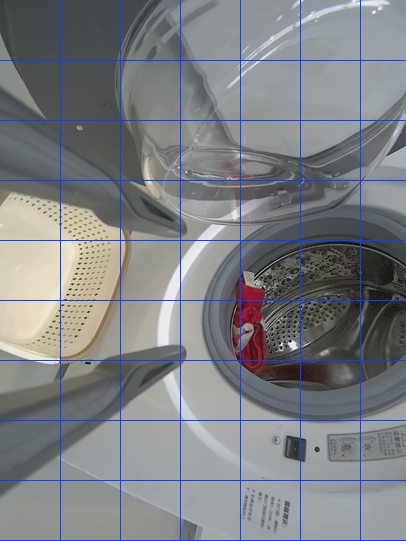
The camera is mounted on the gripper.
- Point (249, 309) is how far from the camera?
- The distance from the camera to point (249, 309) is 0.488 meters.
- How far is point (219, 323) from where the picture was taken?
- From the lens, point (219, 323) is about 0.418 meters away.
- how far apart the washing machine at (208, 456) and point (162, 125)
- A string stretched from the washing machine at (208, 456) to point (162, 125) would measure 0.330 meters.
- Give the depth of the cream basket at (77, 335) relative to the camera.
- The depth of the cream basket at (77, 335) is 0.465 meters.
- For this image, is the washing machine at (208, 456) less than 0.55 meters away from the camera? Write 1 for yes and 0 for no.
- 1
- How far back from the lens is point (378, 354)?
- The camera is separated from point (378, 354) by 0.586 meters.
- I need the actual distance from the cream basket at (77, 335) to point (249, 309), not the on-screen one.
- A straight line from the cream basket at (77, 335) to point (249, 309) would be 0.297 meters long.
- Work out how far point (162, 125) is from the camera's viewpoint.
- The z-distance from the camera to point (162, 125) is 0.230 meters.
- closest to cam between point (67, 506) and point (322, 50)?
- In the comparison between point (67, 506) and point (322, 50), the closer to the camera is point (322, 50).
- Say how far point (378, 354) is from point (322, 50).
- The straight-line distance between point (378, 354) and point (322, 50) is 0.601 meters.
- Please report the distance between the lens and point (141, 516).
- The depth of point (141, 516) is 0.663 meters.
